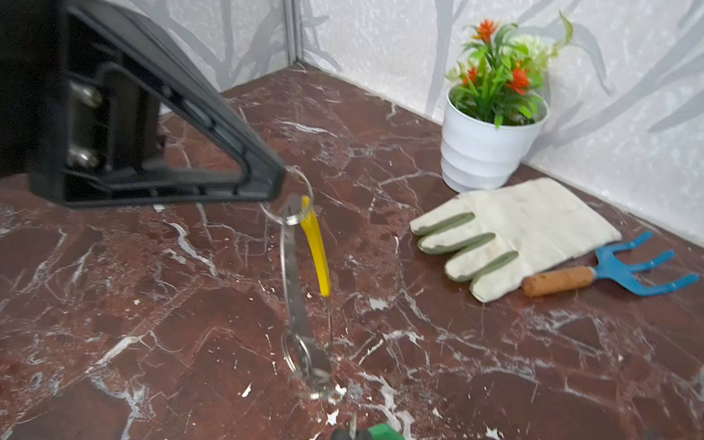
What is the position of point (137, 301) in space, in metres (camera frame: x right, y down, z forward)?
(-0.239, 0.086, 0.361)

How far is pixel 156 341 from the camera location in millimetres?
330

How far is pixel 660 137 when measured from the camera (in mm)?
477

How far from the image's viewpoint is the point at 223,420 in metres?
0.280

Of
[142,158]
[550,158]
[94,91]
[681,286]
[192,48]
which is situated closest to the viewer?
[94,91]

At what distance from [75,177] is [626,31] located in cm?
60.4

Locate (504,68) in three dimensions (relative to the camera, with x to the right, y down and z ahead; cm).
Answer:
(17.1, -15.8, 39.9)

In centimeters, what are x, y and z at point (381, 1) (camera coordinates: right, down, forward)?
(5.4, -38.3, 67.7)

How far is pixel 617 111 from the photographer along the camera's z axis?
1.636 ft

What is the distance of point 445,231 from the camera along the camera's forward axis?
424mm

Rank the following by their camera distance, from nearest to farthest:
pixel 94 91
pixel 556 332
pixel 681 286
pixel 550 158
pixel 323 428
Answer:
pixel 94 91, pixel 323 428, pixel 556 332, pixel 681 286, pixel 550 158

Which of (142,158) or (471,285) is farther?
(471,285)

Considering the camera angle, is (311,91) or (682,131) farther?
(311,91)

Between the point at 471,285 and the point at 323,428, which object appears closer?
the point at 323,428

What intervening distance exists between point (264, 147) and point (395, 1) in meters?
0.640

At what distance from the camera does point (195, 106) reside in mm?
124

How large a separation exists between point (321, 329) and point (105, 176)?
26.1cm

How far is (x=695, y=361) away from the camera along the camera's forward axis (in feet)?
1.112

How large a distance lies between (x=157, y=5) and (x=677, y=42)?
2.585 ft

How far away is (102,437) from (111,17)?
31.1cm

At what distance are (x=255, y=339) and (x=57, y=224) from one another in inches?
12.84

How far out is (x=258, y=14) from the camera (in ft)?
2.571

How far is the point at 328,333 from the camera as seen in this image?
1.126 ft
